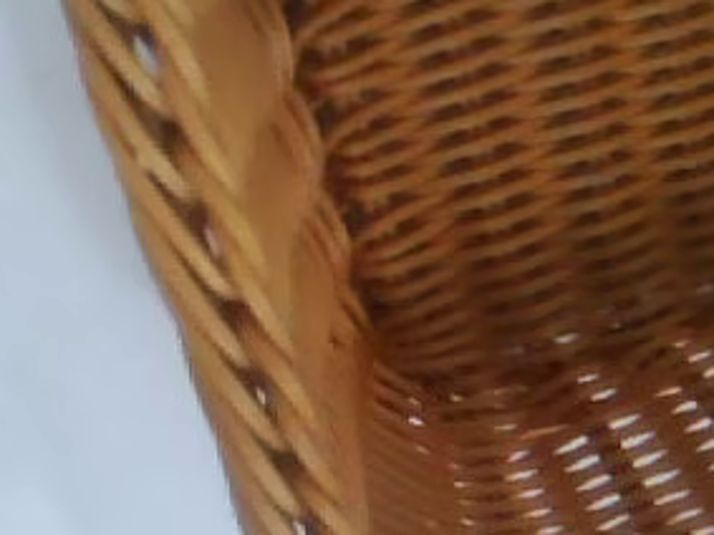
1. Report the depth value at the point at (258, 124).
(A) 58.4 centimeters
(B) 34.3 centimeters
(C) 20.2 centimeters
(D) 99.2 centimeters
(C)
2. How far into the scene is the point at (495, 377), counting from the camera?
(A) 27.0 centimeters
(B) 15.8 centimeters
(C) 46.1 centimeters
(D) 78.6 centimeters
(A)
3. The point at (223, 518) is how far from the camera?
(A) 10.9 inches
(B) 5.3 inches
(A)
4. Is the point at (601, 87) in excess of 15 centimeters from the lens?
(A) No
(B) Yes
(B)
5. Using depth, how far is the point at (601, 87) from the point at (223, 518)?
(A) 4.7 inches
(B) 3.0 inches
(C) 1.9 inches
(A)
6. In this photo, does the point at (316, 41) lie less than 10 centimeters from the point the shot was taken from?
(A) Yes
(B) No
(B)
